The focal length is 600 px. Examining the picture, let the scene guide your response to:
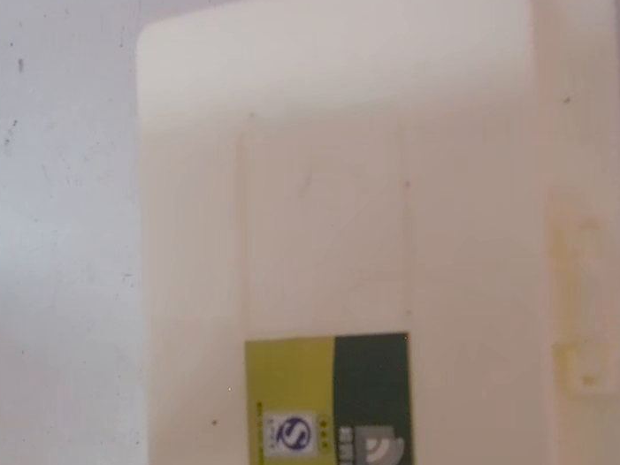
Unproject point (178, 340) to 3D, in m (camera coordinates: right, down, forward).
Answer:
(-0.026, 0.020, 0.113)

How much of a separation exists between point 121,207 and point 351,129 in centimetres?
16.2

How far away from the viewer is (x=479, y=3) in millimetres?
110

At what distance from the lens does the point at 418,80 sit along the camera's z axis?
0.357ft

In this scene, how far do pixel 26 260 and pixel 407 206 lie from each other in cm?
21.0

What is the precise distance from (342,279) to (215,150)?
35 millimetres

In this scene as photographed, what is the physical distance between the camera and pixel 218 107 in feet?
0.392

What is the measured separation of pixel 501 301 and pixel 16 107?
0.823 feet

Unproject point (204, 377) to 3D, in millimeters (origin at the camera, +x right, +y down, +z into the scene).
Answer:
(-20, 26, 110)

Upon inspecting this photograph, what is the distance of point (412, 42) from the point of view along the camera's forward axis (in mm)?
110

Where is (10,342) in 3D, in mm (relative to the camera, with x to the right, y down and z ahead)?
(-132, 46, 252)

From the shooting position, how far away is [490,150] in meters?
0.105

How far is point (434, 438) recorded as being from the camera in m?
0.096

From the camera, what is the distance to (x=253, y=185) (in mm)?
114

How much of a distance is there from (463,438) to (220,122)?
7.0 cm

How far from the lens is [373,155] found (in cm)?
10.8

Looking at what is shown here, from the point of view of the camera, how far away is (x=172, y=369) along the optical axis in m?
0.113
